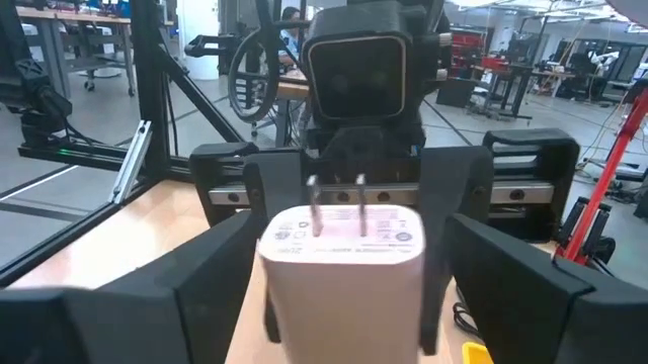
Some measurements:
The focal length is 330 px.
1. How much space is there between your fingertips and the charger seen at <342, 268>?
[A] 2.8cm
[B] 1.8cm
A
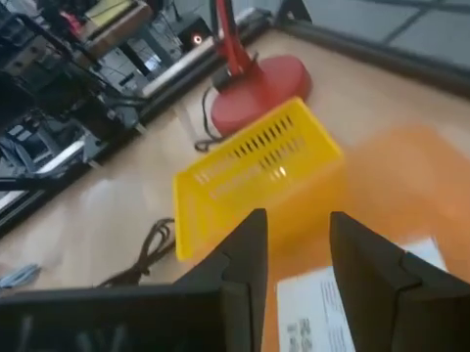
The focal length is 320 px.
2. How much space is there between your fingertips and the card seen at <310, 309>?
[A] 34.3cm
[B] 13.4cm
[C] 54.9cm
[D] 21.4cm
B
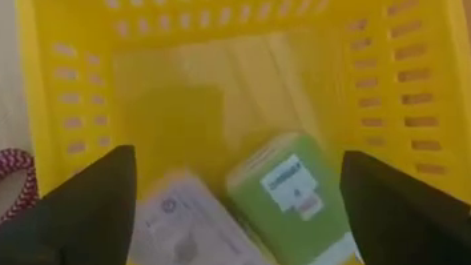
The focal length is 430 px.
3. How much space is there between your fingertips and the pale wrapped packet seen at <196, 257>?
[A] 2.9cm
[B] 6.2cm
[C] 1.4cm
A
